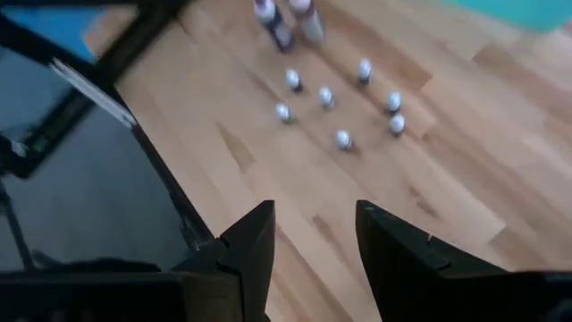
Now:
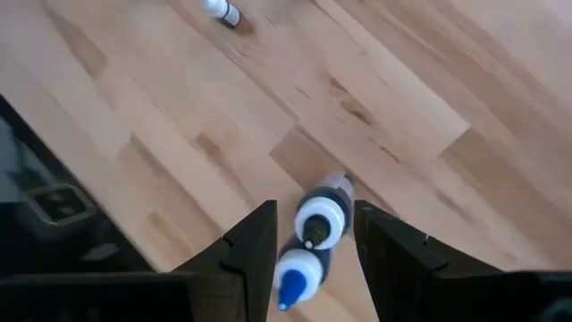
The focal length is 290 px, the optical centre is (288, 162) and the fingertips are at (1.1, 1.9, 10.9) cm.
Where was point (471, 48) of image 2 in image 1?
[503, 177]
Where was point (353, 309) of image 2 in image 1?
out of view
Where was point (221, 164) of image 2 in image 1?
[331, 238]
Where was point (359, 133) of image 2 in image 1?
[429, 224]
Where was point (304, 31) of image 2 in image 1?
[394, 157]
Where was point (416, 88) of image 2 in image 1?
[467, 197]
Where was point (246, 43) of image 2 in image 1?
[354, 159]
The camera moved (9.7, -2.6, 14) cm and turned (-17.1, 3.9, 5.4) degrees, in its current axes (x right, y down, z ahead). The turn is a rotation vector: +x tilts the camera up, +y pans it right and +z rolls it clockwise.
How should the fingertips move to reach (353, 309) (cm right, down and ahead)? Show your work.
Match in image 1: out of view, so can't triangulate
Estimated depth ≈ 25.7 cm
Right of the camera ≈ 5.8 cm
Down from the camera ≈ 13.2 cm
From the fingertips = (right, down, depth) − fingertips = (5.8, 13.2, 25.7) − (1.1, 1.9, 10.9) = (4.7, 11.3, 14.8) cm
Between the fingers? no
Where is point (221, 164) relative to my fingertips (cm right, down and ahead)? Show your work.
Match in image 1: (331, 238)
Lens distortion: small
Corrected for the turn = (331, 238) rotated by (17.1, -3.9, -5.4) degrees = (313, 146)
Disparity in x = 313 − 221 = 92 px
Pixels from centre = 313 − 288 = 25 px
Depth = (focal length × move right − pixels from centre × move ahead) / disparity = (290 × 9.7 − 25 × 14) / 92 = (2813 − 350) / 92 = 2463 / 92 = 26.8 cm
Right of the camera = (x − centre x) × depth / focal length = (221 − 288) × 26.8 / 290 = -6.2 cm
Down from the camera = (y − centre y) × depth / focal length = (164 − 162) × 26.8 / 290 = 0.2 cm
From the fingertips = (right, down, depth) − fingertips = (-6.2, 0.2, 26.8) − (1.1, 1.9, 10.9) = (-7.3, -1.7, 15.9) cm
Between the fingers? no
